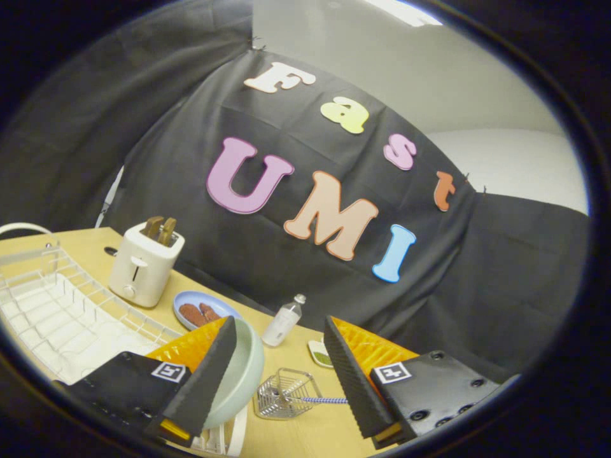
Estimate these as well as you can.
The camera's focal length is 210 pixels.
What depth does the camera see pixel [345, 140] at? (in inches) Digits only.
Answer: 35.4
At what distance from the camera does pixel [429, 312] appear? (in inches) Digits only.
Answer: 36.8
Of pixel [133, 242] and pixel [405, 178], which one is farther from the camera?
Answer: pixel [405, 178]
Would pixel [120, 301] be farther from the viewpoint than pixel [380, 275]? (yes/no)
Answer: no
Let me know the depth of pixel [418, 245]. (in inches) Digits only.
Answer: 39.1
